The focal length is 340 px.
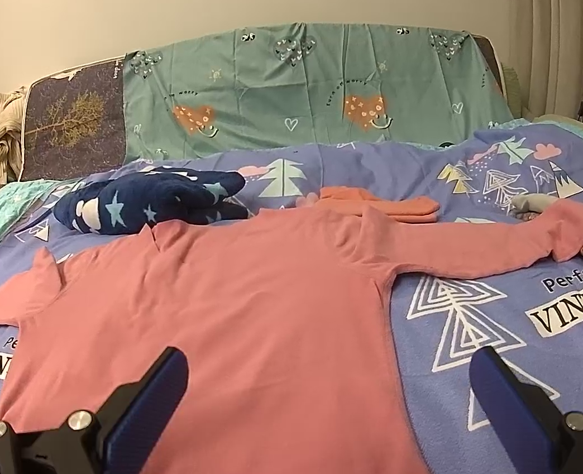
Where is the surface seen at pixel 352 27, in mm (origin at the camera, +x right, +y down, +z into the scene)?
(204, -774, 1081)

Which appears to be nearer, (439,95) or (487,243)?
(487,243)

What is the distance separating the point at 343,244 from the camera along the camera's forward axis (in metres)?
0.411

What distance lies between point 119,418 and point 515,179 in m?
0.792

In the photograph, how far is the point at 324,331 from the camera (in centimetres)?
28.9

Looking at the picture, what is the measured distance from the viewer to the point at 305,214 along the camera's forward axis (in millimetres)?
480

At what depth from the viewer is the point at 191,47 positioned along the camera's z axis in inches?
43.43

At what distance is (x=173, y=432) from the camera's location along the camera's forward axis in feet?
0.680

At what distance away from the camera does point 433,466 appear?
0.172m

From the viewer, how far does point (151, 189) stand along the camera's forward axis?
1.566ft

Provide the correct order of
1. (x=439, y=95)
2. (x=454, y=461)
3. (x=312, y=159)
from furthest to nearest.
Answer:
(x=439, y=95) > (x=312, y=159) > (x=454, y=461)

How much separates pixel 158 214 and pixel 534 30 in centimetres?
160.9

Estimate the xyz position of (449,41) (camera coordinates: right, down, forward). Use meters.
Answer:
(0.586, -0.771, 1.069)

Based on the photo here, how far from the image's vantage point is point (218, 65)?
1099 mm

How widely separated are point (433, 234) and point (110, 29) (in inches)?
58.73

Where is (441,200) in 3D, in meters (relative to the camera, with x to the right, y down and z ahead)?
(0.311, -0.078, 0.666)

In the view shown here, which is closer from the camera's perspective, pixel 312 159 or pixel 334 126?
pixel 312 159

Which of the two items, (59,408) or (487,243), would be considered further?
(487,243)

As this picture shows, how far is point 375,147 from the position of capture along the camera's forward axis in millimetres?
851

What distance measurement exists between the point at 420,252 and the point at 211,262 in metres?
0.244

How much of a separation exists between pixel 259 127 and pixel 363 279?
2.970 feet

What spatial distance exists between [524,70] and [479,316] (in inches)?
59.69

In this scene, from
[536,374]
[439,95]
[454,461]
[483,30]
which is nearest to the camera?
[454,461]
